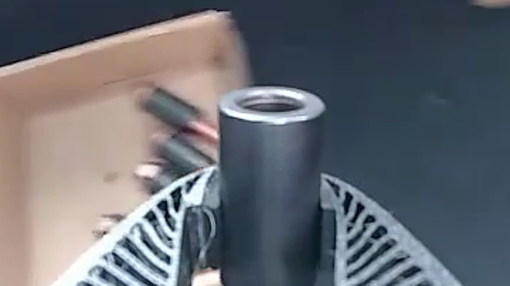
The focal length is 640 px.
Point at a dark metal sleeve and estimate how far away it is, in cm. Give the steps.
Pixel: (269, 136)
Opposite edges: (219, 192), (320, 200)
Size in the image = sqrt((320 - 219)^2 + (200 - 192)^2) = 101 px
Actual size ≈ 1.9 cm
Distance = focal length * actual size / size in the image = 640 * 1.9 / 101 = 12.0 cm
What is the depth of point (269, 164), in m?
0.116
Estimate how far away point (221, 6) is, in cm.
44.5
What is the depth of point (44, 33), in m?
0.464
